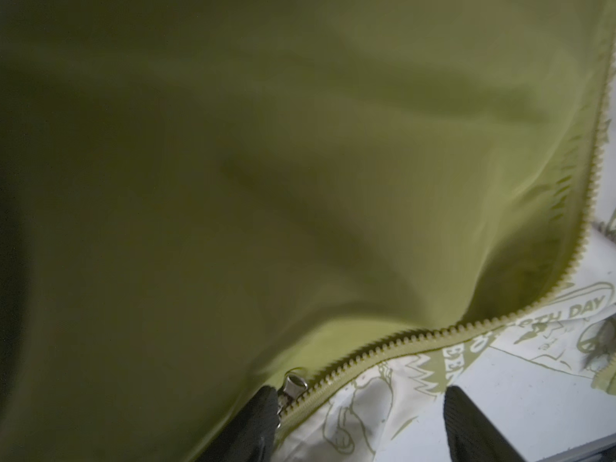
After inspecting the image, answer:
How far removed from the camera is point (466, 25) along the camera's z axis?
0.082m

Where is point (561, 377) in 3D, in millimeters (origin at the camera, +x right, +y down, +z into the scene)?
(206, 111, 175)

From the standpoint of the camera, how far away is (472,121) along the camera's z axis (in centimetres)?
9.1

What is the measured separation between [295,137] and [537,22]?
9.2 cm

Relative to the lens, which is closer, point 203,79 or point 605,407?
point 203,79

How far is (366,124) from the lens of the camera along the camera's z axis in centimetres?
9.5

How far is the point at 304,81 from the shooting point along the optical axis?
0.091 metres

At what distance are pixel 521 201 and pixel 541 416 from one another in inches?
8.36

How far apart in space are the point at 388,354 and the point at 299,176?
3.46 inches

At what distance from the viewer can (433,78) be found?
0.285 ft

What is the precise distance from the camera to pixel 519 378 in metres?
0.165

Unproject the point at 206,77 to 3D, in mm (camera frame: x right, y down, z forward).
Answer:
(-31, -45, 91)

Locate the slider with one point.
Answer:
(294, 384)

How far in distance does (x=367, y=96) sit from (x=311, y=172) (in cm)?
3.2

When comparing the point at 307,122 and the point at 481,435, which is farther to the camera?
the point at 307,122

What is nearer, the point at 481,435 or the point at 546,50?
the point at 481,435

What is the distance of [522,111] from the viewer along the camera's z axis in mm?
91

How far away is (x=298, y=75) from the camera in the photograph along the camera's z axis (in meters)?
0.091
